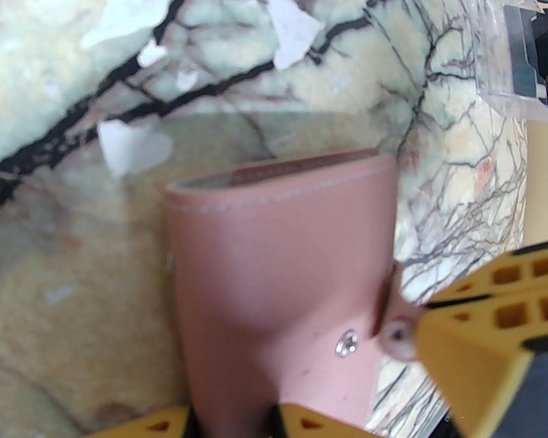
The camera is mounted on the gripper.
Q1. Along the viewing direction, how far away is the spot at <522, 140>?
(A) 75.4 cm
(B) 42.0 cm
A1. B

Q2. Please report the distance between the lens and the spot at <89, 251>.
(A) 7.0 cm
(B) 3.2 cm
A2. A

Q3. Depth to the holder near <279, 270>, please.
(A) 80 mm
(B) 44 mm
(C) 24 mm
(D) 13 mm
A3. A

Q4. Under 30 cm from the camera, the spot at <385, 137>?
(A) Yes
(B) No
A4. A

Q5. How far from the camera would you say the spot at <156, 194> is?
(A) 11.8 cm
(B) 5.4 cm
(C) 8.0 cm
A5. C

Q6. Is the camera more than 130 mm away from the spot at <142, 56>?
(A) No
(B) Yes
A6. A

